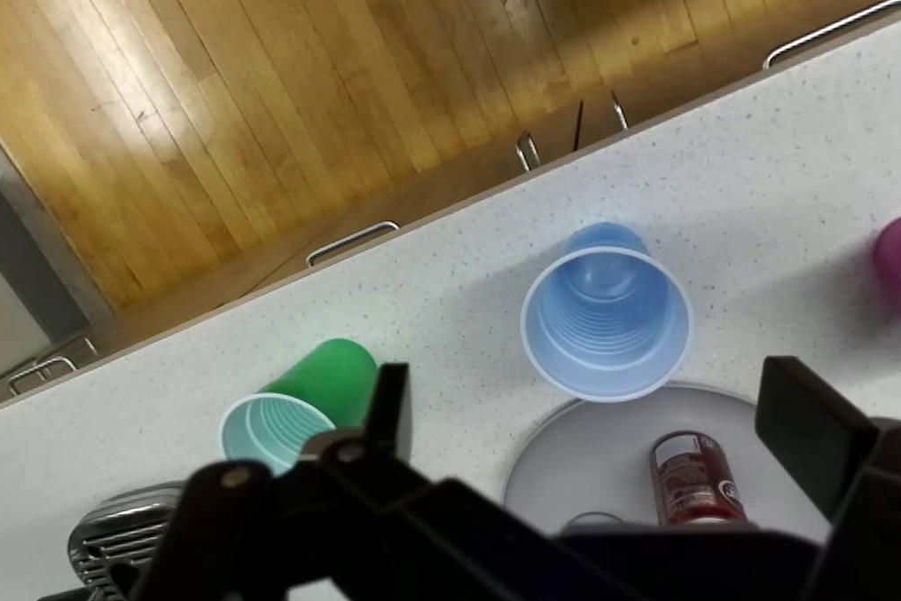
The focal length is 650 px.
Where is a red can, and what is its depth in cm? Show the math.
Pixel: (695, 489)
Endpoints: (655, 484), (731, 473)
Span in pixels = √((731 − 655)² + (484 − 473)²) = 77 px
True span ≈ 5.2 cm
Depth = focal length × true span / span in pixels = 650 × 5.2 / 77 = 43.9 cm
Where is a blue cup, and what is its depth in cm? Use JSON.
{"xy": [605, 312], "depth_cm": 45.3}
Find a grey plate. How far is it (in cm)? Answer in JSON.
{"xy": [582, 469], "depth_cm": 52.8}
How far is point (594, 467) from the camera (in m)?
0.525
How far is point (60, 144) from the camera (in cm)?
147.2
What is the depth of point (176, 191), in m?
1.471
